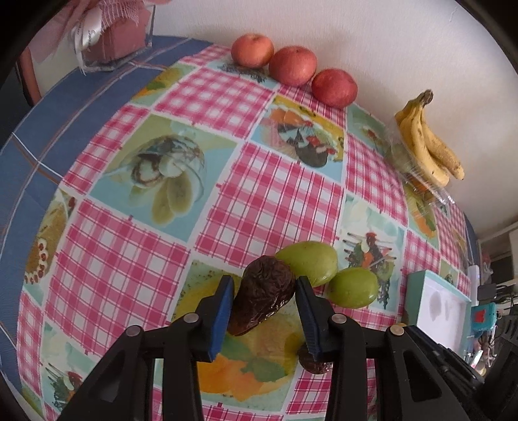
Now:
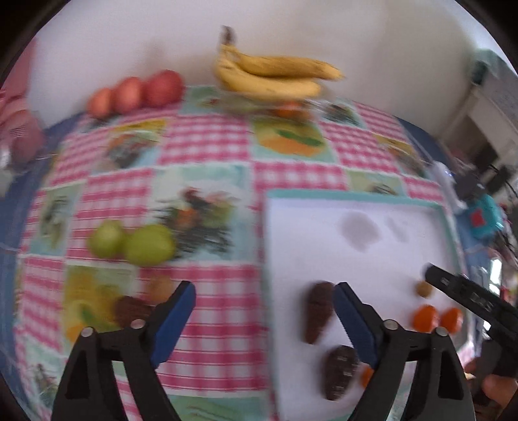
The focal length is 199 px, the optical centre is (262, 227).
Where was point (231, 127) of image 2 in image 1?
[393, 180]
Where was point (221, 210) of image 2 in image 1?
[388, 266]
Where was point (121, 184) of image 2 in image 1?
[303, 184]
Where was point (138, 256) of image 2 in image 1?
[355, 300]
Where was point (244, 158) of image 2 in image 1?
[404, 223]
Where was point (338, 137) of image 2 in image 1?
[440, 225]
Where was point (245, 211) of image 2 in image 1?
[398, 272]
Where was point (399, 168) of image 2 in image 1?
[459, 264]
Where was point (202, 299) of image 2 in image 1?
hidden
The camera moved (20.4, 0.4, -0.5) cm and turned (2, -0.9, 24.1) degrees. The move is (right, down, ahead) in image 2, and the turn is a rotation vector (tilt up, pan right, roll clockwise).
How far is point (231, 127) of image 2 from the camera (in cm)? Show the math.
Match in image 1: (393, 180)
Lens distortion: too large to triangulate
Depth by eye ≈ 25.8 cm
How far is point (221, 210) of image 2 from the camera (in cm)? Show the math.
Match in image 1: (388, 266)
Lens distortion: too large to triangulate
Depth by eye ≈ 20.3 cm
